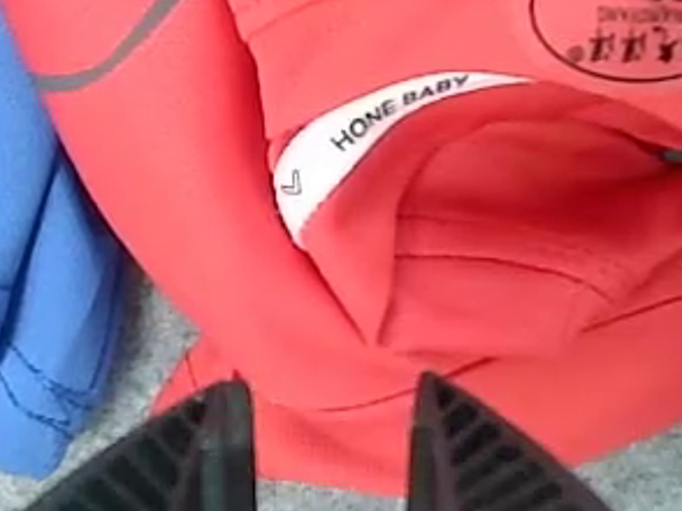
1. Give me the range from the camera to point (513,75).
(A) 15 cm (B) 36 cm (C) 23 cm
A
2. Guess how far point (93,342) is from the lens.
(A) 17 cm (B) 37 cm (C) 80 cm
A
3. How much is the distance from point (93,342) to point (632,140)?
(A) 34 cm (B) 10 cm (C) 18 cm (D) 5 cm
B
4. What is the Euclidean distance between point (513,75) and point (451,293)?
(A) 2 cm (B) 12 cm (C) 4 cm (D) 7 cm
C
